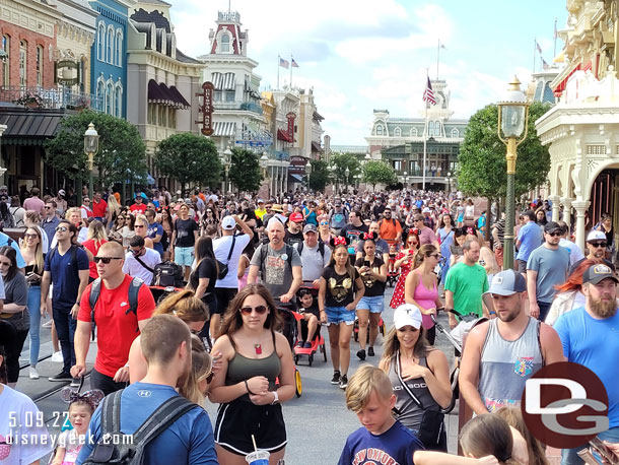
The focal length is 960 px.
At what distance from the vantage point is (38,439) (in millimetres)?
4766

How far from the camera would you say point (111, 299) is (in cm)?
734

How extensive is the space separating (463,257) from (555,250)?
1010 millimetres

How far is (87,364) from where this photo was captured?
11406mm

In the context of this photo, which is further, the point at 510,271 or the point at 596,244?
the point at 596,244

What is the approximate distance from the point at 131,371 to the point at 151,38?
2092 inches

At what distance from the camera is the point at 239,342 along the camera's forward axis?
238 inches

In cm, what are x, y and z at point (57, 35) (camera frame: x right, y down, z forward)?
(-1142, -894, 4356)

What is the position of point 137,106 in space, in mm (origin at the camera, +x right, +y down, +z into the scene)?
(-9998, -7344, 55906)

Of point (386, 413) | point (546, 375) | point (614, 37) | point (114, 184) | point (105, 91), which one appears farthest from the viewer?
point (105, 91)

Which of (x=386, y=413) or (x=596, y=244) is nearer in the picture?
(x=386, y=413)

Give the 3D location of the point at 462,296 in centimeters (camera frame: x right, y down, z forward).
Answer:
(166, 70, 1044)

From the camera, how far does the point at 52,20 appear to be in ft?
138

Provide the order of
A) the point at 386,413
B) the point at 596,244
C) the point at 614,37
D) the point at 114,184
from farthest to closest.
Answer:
1. the point at 114,184
2. the point at 614,37
3. the point at 596,244
4. the point at 386,413

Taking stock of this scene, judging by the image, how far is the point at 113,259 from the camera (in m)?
7.28

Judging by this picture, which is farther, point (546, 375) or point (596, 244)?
point (596, 244)

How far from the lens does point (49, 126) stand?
120ft

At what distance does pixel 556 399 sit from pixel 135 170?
35.6 m

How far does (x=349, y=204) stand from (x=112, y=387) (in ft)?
119

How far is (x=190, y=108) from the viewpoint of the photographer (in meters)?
64.4

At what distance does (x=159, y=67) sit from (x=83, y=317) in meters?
52.4

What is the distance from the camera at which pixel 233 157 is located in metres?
65.9

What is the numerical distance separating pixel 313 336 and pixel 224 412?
626cm
